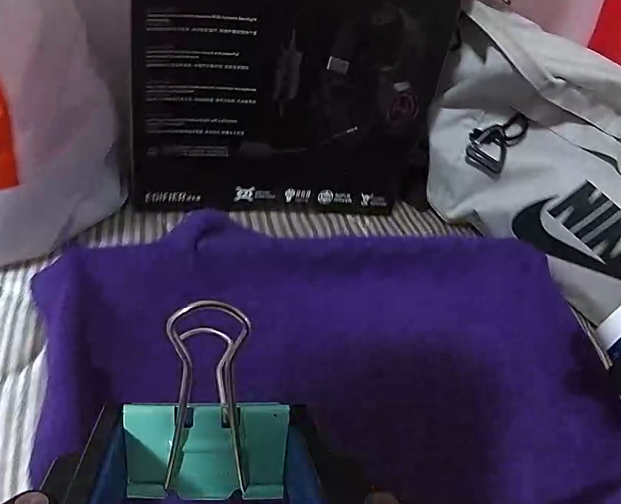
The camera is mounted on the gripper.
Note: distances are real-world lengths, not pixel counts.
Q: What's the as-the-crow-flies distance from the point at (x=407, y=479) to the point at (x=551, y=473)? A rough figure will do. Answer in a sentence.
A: The actual distance between the point at (x=407, y=479) and the point at (x=551, y=473) is close to 104 mm.
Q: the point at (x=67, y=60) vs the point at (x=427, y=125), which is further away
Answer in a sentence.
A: In terms of distance to the camera, between the point at (x=67, y=60) and the point at (x=427, y=125) the larger belongs to the point at (x=427, y=125).
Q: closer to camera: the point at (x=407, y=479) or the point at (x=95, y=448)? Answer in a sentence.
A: Of the point at (x=407, y=479) and the point at (x=95, y=448), nearest the camera position is the point at (x=95, y=448).
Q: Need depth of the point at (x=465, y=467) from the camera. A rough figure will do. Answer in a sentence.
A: Seen from the camera, the point at (x=465, y=467) lies at a depth of 226 mm.
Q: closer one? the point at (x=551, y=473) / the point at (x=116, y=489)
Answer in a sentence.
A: Of the point at (x=551, y=473) and the point at (x=116, y=489), the lower depth value goes to the point at (x=116, y=489).
